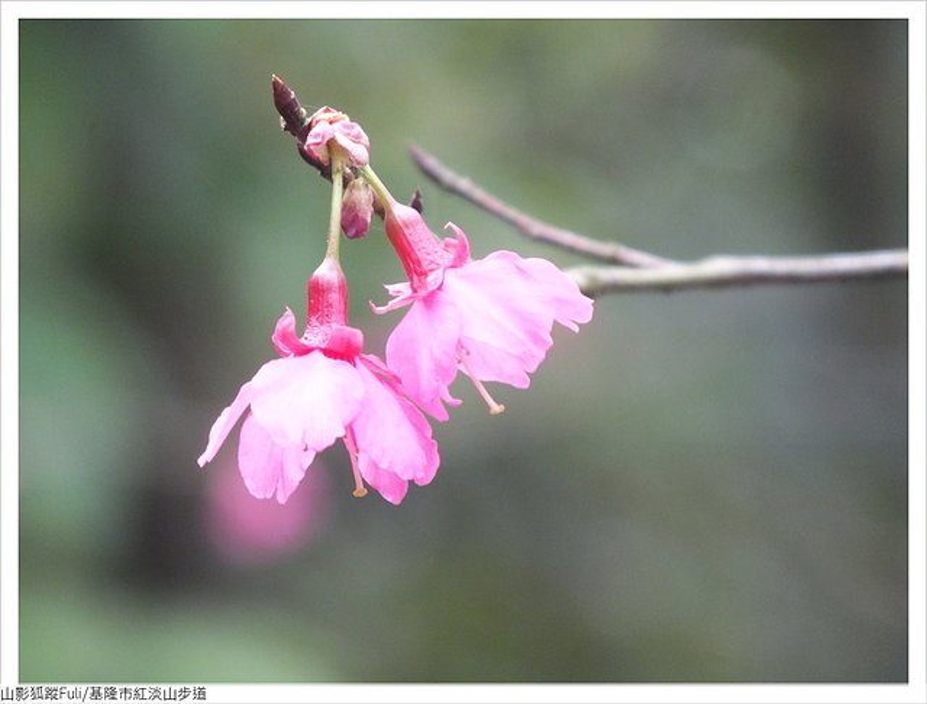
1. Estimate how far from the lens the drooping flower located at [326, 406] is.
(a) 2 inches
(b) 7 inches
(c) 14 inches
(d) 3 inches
b
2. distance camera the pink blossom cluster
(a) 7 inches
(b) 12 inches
a
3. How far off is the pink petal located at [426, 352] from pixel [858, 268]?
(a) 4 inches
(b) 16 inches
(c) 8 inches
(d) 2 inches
a
